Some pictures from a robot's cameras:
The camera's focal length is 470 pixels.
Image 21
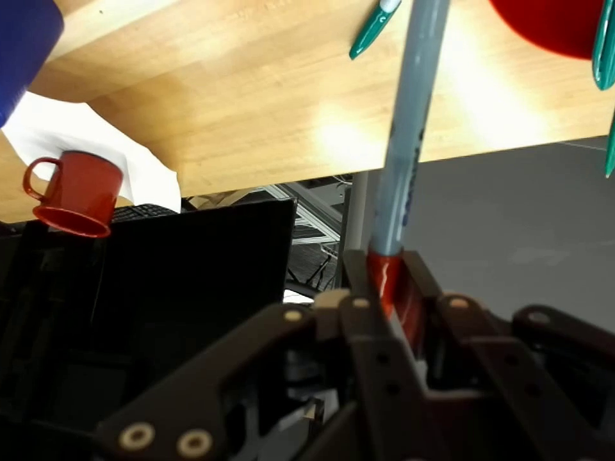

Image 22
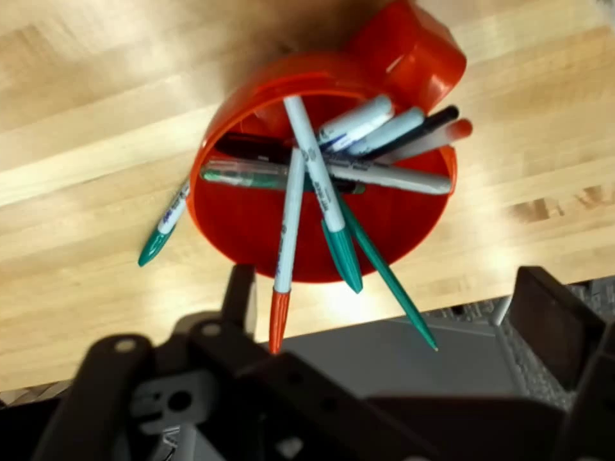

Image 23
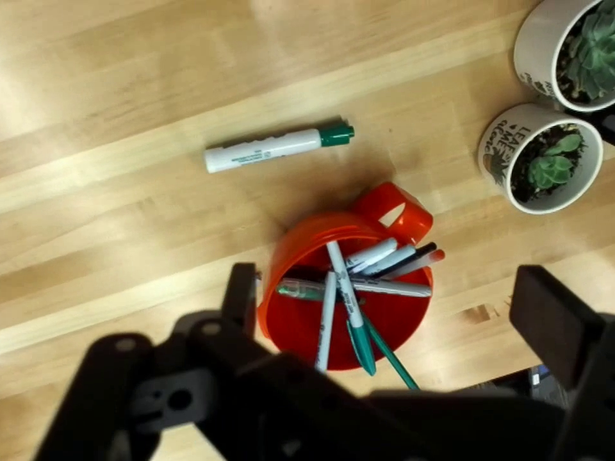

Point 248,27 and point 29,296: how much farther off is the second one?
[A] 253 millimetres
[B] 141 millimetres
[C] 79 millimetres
[C] 79 millimetres
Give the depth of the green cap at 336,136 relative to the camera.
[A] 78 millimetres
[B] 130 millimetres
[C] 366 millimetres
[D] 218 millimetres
[C] 366 millimetres
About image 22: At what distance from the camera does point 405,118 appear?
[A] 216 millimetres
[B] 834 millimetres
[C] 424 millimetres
[A] 216 millimetres
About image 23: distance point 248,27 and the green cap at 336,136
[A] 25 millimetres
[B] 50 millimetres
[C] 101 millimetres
[C] 101 millimetres
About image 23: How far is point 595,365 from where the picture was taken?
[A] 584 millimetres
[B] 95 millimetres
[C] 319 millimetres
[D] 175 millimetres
[B] 95 millimetres
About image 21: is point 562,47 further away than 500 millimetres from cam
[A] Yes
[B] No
[B] No
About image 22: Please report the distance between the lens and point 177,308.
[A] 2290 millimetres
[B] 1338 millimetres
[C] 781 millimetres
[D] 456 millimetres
[D] 456 millimetres
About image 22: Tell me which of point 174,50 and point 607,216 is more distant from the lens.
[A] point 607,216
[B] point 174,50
[A] point 607,216
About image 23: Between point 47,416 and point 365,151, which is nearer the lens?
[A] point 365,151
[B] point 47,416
[A] point 365,151
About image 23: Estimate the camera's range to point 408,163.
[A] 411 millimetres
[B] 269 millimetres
[A] 411 millimetres
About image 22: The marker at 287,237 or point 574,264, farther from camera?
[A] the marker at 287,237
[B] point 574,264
[B] point 574,264
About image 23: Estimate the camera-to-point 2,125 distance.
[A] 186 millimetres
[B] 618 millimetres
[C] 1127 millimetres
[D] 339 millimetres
[D] 339 millimetres
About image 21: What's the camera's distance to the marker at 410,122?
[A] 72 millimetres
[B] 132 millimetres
[B] 132 millimetres
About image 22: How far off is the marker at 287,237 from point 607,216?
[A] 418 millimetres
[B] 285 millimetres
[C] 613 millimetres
[B] 285 millimetres
